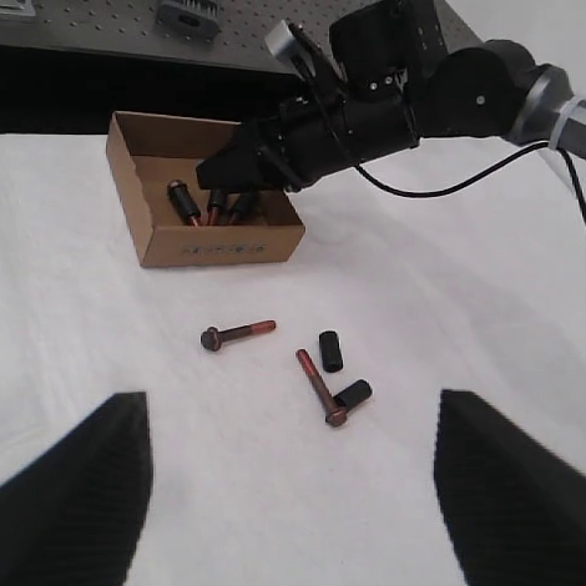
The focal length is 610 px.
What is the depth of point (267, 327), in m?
0.55
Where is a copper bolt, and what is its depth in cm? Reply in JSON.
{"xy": [333, 412], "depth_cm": 51.4}
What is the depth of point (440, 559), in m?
0.48
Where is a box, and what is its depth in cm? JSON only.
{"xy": [153, 150], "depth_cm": 63.5}
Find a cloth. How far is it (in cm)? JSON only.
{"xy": [26, 314], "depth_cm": 47.9}
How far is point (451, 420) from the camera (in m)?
0.11
